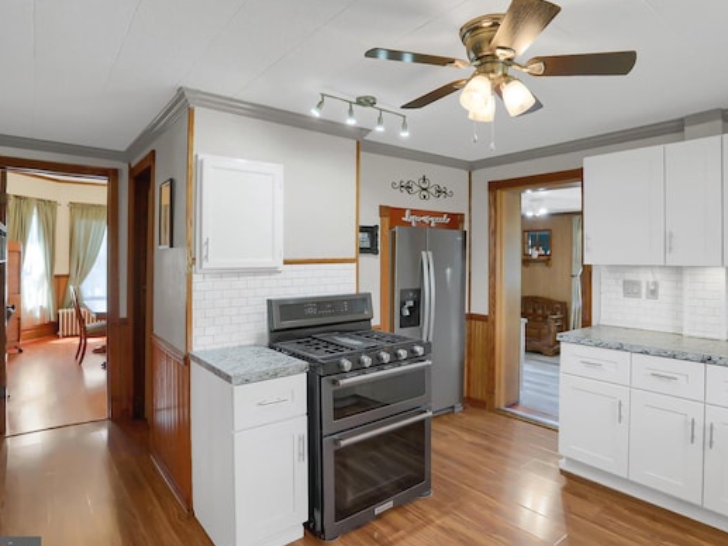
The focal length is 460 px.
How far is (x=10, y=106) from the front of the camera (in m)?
3.05

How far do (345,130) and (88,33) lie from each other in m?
1.66

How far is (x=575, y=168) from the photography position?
3727 millimetres

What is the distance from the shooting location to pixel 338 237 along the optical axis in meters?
3.36

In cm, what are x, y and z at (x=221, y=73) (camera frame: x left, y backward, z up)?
(73, -243, 103)

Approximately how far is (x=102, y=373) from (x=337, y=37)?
548 cm

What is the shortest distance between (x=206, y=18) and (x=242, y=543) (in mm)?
2350

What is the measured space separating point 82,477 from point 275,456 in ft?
5.60

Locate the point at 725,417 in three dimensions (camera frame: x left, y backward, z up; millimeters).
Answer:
(-1946, -2369, -776)

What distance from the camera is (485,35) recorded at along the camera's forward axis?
1.76m

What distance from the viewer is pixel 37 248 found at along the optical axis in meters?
7.98

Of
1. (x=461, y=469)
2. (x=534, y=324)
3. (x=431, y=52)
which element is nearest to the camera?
(x=431, y=52)

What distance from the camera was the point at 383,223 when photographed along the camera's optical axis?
4.04 m

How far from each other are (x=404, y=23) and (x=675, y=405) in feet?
8.28

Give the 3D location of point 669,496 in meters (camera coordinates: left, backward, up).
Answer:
(-1.81, -2.63, -1.32)

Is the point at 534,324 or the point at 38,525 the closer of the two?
the point at 38,525

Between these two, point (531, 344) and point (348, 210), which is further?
point (531, 344)

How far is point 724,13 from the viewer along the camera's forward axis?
1715 millimetres

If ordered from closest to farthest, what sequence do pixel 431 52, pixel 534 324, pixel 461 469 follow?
1. pixel 431 52
2. pixel 461 469
3. pixel 534 324

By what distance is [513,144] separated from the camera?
3820 mm

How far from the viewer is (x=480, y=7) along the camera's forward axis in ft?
5.63

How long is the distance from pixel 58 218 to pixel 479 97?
8666 mm

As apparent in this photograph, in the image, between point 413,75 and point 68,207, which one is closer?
point 413,75
